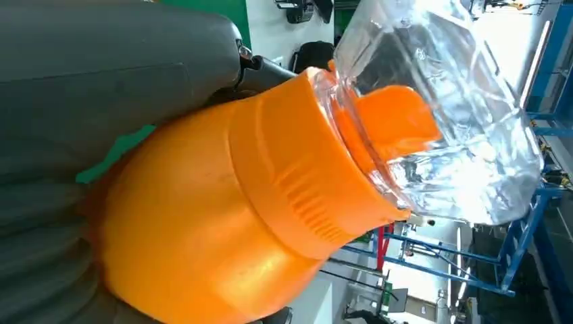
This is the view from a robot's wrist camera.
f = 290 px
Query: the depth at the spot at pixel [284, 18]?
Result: 81.8 cm
